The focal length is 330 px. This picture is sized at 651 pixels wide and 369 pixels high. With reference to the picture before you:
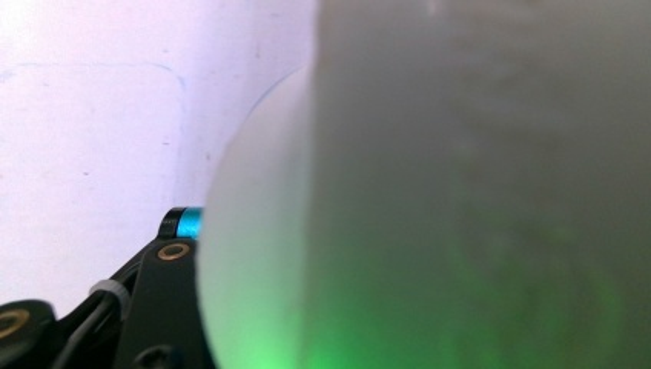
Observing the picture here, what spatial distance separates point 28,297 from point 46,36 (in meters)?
0.23

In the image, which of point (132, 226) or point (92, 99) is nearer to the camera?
point (132, 226)

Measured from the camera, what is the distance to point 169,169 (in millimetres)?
280

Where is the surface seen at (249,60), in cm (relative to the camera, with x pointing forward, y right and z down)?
(30.0, -6.7, -11.1)

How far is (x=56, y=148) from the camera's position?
285 millimetres

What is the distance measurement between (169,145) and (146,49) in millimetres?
96

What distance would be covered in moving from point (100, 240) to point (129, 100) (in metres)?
0.12

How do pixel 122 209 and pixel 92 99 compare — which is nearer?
pixel 122 209

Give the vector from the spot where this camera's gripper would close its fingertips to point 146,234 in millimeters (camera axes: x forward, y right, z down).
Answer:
(157, -155, 35)

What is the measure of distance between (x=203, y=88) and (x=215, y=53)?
0.118 ft

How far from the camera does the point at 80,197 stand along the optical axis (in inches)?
10.87

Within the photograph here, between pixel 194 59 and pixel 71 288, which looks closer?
pixel 71 288

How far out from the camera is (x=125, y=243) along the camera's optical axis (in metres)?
0.27

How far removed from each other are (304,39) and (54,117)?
9.16 inches

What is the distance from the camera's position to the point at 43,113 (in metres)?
0.29

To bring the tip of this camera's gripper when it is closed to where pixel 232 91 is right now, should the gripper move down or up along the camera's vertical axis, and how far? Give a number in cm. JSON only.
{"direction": "up", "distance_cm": 8.8}

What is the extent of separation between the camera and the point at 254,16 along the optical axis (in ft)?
1.01

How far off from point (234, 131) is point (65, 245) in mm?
165

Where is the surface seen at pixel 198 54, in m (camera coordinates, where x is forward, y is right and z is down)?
(0.302, -0.114, -0.118)

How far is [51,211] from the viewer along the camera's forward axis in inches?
10.79

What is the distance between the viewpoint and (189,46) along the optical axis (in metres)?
0.30

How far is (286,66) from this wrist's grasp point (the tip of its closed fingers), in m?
0.22

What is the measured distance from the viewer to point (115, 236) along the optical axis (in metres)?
0.27

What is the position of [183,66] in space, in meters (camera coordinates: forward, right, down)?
(0.300, -0.127, -0.106)
